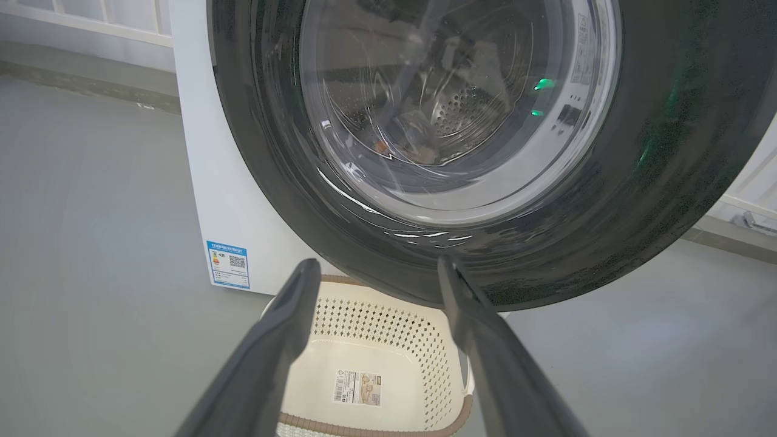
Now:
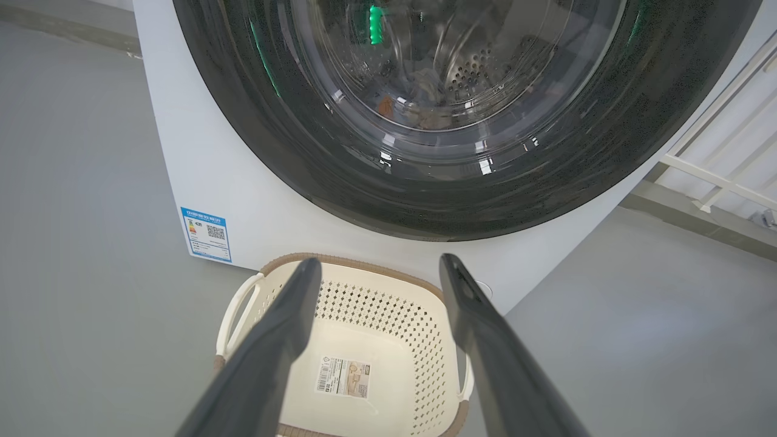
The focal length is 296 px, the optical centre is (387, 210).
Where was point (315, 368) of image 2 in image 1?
[331, 380]
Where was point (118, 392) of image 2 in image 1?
[154, 412]
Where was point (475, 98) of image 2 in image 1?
[458, 131]
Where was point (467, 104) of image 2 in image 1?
[452, 137]
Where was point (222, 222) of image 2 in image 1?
[243, 252]
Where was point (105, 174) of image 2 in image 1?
[127, 216]
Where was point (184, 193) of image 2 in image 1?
[211, 230]
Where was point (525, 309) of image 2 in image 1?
[521, 317]
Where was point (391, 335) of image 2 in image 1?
[399, 348]
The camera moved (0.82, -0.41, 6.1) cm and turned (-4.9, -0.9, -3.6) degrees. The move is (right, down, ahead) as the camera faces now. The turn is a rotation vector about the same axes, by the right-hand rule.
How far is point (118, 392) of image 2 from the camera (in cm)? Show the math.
In image 1: (154, 412)
Lens distortion: too large to triangulate
Depth ≈ 33.4 cm
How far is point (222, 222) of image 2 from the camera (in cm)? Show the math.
In image 1: (243, 252)
Lens distortion: small
With the camera's turn undone = (243, 252) rotated by (4.9, 0.9, 3.6) degrees = (248, 217)
Parallax in x = 248 − 222 = 26 px
Pixels from centre = 248 − 387 = -139 px
Depth = (focal length × move right − pixels from centre × move ahead) / parallax = (296 × 0.82 − (-139) × 6.1) / 26 = (242.72 − (-847.9)) / 26 = 1090.62 / 26 = 41.9 cm
